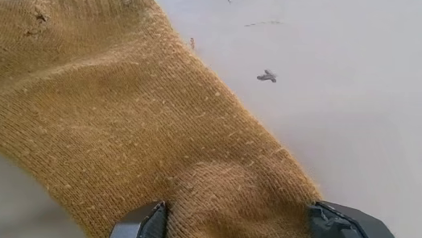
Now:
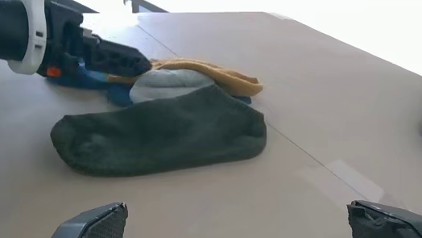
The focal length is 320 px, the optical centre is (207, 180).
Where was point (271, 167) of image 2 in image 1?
out of view
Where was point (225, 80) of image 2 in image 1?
out of view
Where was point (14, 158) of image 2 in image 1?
out of view
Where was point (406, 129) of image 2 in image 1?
out of view
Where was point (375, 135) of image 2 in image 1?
out of view
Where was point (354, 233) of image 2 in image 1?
on the gripper
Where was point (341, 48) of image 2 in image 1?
out of view
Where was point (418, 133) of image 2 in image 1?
out of view
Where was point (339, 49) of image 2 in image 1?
out of view
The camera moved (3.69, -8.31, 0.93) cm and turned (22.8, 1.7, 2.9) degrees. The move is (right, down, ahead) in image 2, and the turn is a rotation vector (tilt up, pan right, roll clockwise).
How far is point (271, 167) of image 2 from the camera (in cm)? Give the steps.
In image 1: out of view, so can't triangulate
Depth by eye ≈ 29.1 cm
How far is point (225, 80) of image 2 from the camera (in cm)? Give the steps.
In image 1: out of view, so can't triangulate
Depth by eye ≈ 32.7 cm
